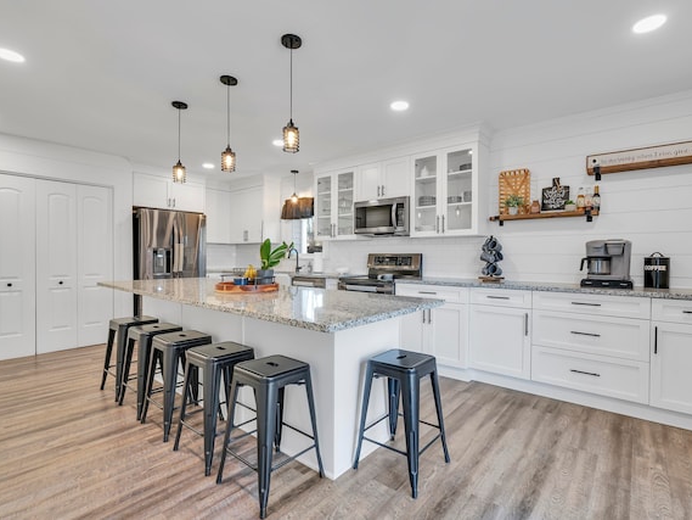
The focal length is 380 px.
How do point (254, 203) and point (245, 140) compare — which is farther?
point (254, 203)

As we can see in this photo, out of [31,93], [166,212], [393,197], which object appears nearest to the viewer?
[31,93]

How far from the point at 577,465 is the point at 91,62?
389 cm

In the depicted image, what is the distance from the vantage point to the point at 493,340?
3.29m

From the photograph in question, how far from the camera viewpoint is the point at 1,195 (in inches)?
165

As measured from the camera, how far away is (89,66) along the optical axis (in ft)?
8.60

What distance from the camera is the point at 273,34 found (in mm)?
2212

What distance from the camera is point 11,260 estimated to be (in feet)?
13.9

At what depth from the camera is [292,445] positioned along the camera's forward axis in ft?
6.97

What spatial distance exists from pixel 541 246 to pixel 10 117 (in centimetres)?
518

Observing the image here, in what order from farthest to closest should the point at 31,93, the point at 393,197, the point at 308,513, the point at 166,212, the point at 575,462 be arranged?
the point at 166,212, the point at 393,197, the point at 31,93, the point at 575,462, the point at 308,513

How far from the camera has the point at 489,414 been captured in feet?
8.89

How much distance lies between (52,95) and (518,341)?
4334 millimetres

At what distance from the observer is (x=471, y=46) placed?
2.30 metres

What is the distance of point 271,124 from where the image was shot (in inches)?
146

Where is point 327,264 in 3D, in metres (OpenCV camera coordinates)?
(-0.25, 0.07, 5.29)

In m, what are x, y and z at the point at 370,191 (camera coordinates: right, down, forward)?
(0.29, -0.81, 4.44)

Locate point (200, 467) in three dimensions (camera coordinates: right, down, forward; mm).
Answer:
(-786, 1117, 2056)

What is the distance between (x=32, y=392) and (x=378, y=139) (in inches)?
154

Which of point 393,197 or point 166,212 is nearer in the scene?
point 393,197

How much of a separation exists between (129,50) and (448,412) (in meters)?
3.25

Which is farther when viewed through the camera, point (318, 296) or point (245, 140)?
point (245, 140)

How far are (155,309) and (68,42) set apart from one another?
2.13 metres
